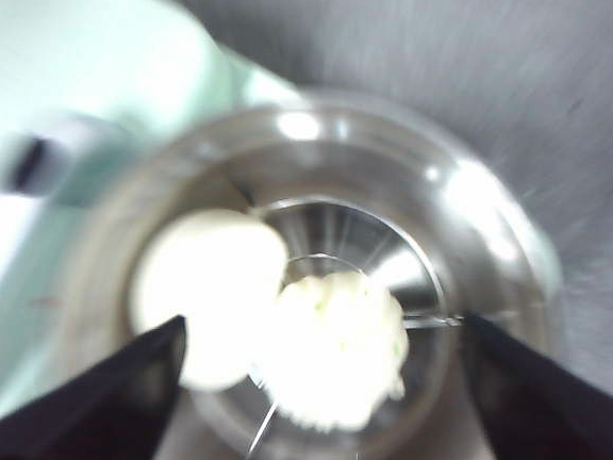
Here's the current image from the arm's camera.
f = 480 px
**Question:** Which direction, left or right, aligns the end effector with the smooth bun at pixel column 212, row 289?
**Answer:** left

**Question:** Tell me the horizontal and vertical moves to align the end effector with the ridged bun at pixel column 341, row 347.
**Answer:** 5 millimetres to the right, 28 millimetres down

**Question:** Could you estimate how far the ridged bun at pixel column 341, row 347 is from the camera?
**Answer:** 162 millimetres

